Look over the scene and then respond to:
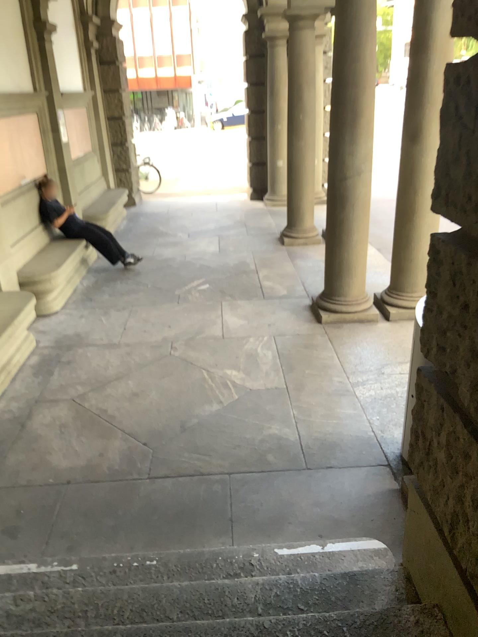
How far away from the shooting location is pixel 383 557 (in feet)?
8.08

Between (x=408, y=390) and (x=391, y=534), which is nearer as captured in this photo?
(x=391, y=534)

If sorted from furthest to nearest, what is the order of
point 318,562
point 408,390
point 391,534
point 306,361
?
1. point 306,361
2. point 408,390
3. point 391,534
4. point 318,562

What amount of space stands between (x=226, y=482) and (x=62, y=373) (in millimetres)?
2018

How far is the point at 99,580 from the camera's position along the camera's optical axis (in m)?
2.34

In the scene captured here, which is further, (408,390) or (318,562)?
(408,390)

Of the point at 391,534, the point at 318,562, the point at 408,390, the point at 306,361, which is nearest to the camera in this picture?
the point at 318,562

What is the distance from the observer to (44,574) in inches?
94.3

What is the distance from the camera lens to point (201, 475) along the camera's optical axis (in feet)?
10.8

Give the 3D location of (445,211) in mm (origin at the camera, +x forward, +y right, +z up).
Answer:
(1642, 641, 309)

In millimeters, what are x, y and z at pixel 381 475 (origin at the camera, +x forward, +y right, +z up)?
(3203, 860, -986)

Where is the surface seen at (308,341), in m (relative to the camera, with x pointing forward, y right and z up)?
(4.91, 0.65, -0.27)

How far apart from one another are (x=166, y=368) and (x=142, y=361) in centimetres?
28

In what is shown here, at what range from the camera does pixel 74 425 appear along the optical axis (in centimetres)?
383

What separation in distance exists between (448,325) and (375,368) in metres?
2.76

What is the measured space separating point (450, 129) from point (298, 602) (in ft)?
5.89

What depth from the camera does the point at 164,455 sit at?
3.47m

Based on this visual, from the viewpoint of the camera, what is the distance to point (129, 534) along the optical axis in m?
2.84

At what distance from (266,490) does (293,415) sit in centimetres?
81

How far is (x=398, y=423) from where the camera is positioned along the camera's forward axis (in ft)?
12.1

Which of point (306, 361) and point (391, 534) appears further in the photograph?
point (306, 361)

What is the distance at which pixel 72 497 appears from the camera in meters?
3.15

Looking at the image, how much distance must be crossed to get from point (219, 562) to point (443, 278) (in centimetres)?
164
